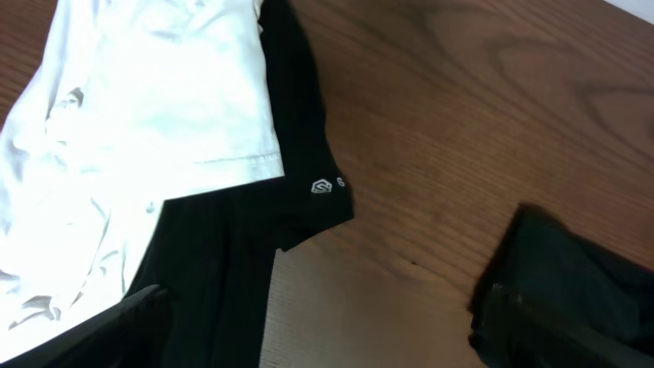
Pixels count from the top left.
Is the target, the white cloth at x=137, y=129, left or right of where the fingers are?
Left.
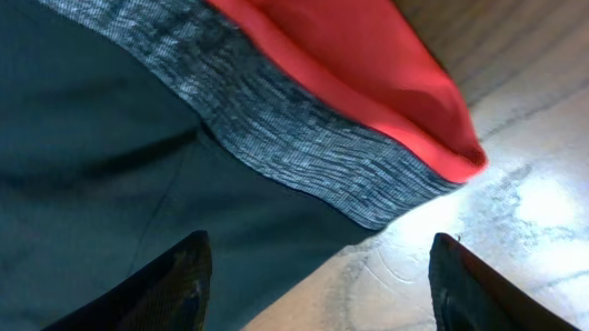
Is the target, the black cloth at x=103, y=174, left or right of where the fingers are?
Left.
